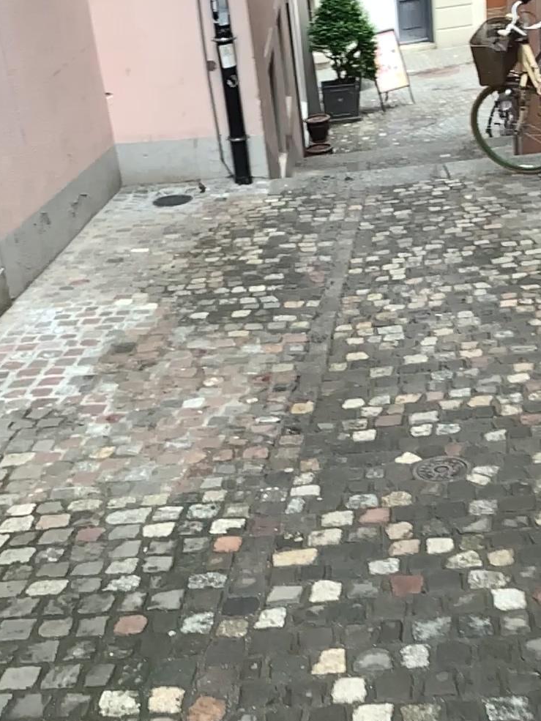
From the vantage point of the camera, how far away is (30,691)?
2.79m

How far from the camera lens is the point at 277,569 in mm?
3211

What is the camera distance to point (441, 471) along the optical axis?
3643 mm

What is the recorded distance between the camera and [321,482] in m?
3.70

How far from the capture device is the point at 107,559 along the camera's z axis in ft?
11.1

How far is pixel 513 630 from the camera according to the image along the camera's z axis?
9.11 ft

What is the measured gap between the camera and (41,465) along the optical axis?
410 cm

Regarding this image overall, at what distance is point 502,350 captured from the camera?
4552 millimetres

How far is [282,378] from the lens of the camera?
4.61 m
